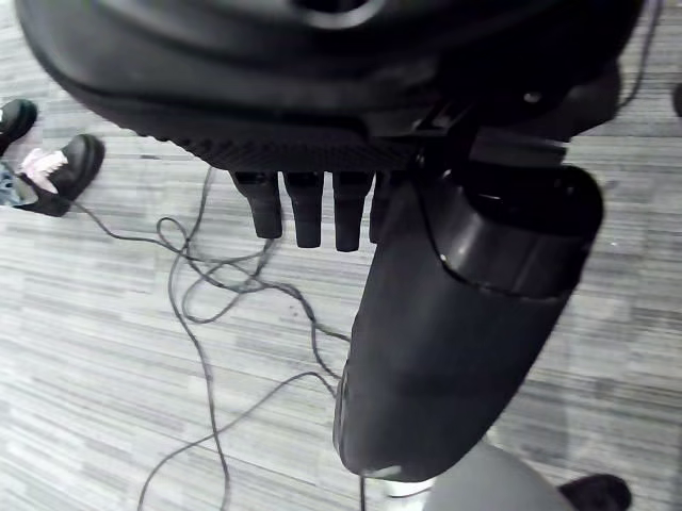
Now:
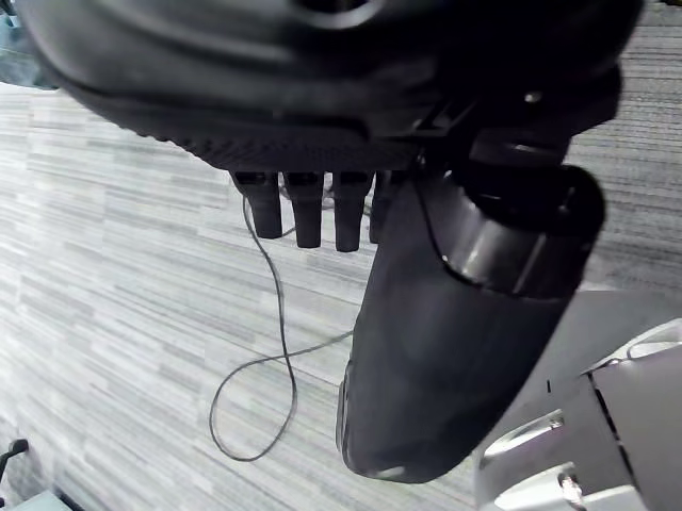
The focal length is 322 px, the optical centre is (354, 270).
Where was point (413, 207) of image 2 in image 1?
on the gripper
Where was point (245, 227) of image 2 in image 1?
[172, 310]
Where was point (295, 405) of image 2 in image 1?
[229, 495]
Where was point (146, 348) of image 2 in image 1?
[67, 445]
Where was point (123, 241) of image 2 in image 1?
[42, 329]
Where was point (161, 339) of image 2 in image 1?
[83, 434]
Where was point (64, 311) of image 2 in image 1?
out of view
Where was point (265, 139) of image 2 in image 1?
on the gripper
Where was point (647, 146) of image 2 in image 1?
hidden
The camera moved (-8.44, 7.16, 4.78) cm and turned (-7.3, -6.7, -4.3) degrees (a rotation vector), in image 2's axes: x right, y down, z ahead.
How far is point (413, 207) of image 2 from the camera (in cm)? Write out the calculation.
Same point in image 1: it moves with the camera, so can't triangulate
Depth ≈ 6.2 cm
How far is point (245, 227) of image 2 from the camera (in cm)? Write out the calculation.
Same point in image 1: (172, 310)
Lens distortion: small
With the camera's turn undone = (172, 310) rotated by (7.3, 6.7, 4.3) degrees = (219, 256)
Shift in y = 256 - 227 = 29 px
Pixels from centre = 256 - 270 = -14 px
Depth = (focal length · move down - pixels from centre · move ahead) / shift = (322 · 7.16 - (-14) · 4.78) / 29 = (2305.52 - (-66.92)) / 29 = 2372.44 / 29 = 81.8 cm
